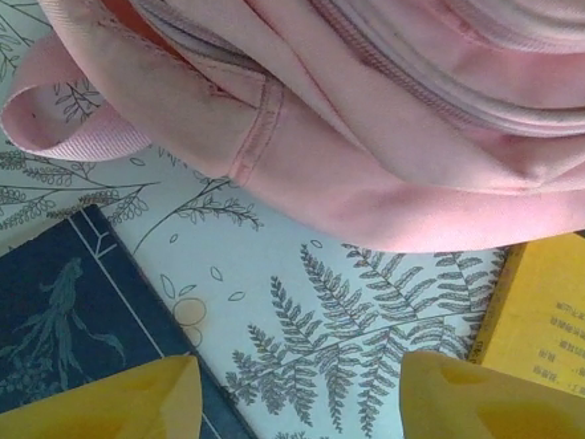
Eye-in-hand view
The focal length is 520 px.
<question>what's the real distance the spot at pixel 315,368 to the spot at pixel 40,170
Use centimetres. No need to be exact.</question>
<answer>14 cm or so.</answer>
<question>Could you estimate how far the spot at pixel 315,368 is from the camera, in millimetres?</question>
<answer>Maybe 215 mm.</answer>
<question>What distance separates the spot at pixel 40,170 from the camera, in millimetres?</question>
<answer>Around 200 mm.</answer>
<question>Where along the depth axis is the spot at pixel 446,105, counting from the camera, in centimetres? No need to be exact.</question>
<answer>It's about 15 cm away.</answer>
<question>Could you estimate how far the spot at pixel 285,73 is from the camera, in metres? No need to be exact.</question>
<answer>Close to 0.14 m.</answer>
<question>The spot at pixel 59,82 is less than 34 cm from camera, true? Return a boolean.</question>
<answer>True</answer>
